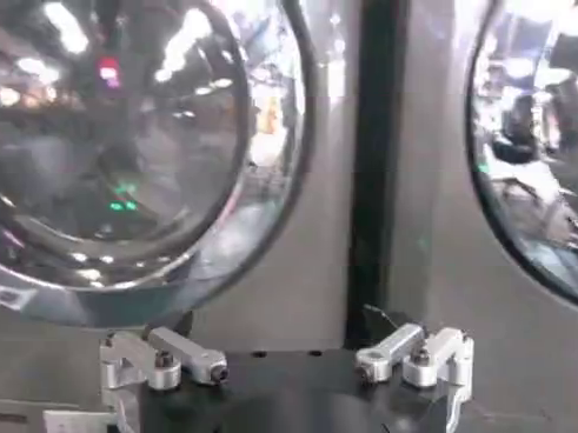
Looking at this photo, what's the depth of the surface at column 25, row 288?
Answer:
47.8 cm
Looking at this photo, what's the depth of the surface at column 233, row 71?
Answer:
47.6 cm
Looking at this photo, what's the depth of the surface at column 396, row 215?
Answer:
53.0 cm
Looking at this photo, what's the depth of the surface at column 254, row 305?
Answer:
55.7 cm
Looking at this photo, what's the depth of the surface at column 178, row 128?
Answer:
50.3 cm
